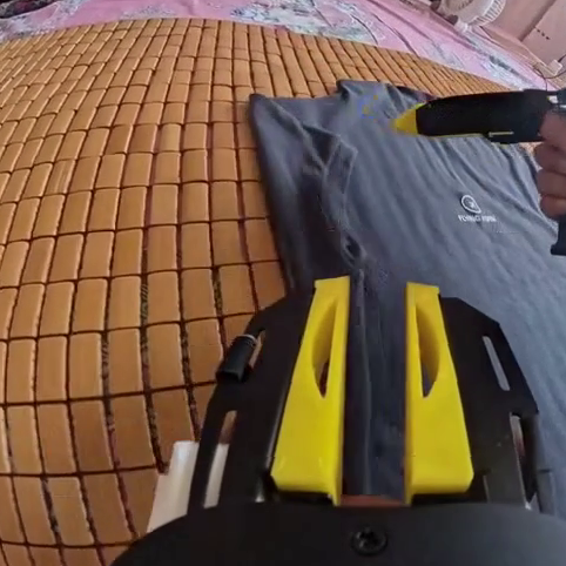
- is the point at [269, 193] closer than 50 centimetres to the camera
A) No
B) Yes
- B
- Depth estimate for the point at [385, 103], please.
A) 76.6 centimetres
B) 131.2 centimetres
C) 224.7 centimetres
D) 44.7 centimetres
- D
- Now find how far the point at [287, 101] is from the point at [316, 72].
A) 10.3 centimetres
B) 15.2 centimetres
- B
